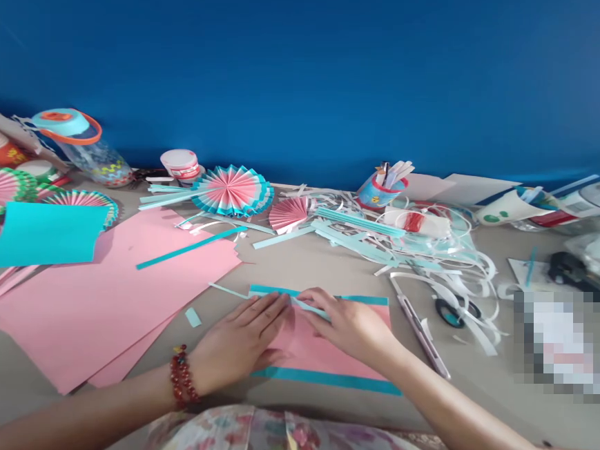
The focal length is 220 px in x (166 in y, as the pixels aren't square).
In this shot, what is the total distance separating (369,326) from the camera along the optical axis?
281 mm

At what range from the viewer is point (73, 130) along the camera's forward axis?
0.274m

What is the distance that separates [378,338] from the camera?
273 millimetres

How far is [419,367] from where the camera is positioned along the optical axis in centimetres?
27.4

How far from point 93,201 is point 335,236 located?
48.9 cm

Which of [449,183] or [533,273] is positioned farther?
[533,273]

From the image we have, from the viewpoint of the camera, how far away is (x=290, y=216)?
43.8 centimetres

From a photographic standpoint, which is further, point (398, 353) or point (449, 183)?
point (449, 183)

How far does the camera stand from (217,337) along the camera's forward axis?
0.923 ft

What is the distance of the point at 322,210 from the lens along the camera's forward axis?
460 millimetres

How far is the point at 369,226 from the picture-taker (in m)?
0.451

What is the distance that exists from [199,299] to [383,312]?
276 millimetres

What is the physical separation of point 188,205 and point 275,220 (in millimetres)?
191

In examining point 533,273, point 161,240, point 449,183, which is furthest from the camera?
point 533,273

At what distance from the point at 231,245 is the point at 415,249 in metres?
0.351

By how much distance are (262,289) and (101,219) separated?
13.38 inches

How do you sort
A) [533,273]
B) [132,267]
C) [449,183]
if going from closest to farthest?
[132,267] < [449,183] < [533,273]

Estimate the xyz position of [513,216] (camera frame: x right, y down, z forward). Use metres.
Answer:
(0.409, -0.025, 0.501)

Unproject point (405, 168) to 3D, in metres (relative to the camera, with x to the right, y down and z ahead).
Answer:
(0.183, -0.135, 0.417)

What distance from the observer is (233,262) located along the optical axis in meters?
0.371

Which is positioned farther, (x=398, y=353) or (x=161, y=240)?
(x=161, y=240)

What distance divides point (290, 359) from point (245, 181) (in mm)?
377

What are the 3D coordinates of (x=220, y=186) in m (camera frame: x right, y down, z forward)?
(-0.152, -0.099, 0.387)
